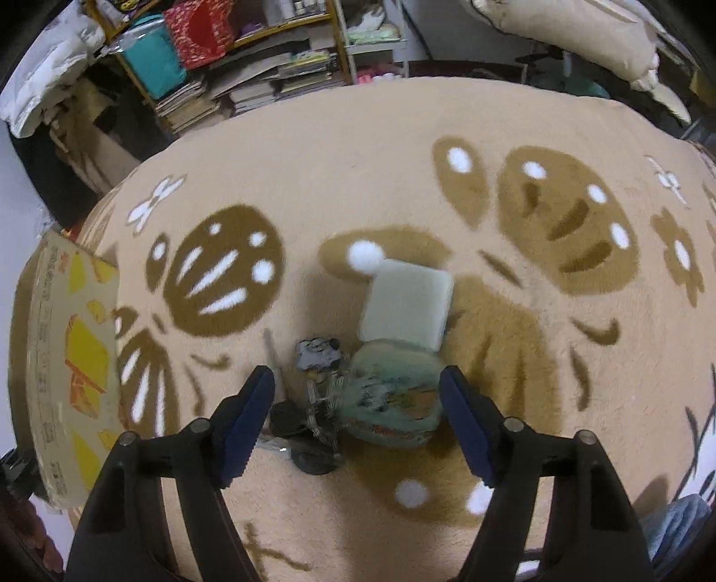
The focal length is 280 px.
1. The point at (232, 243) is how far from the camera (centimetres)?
20 cm.
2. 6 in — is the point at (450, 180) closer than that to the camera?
No.
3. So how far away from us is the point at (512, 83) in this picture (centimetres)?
26 cm.
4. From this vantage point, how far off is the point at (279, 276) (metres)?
0.19 m.
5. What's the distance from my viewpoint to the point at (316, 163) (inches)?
9 in.
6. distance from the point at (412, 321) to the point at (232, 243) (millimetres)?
154 mm.
